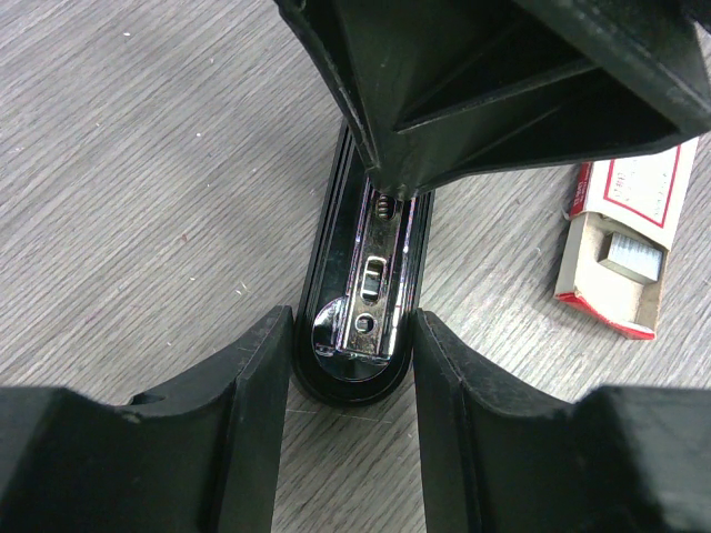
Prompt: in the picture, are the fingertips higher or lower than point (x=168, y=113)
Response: lower

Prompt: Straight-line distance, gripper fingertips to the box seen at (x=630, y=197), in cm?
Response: 11.2cm

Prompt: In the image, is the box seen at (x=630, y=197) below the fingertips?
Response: no

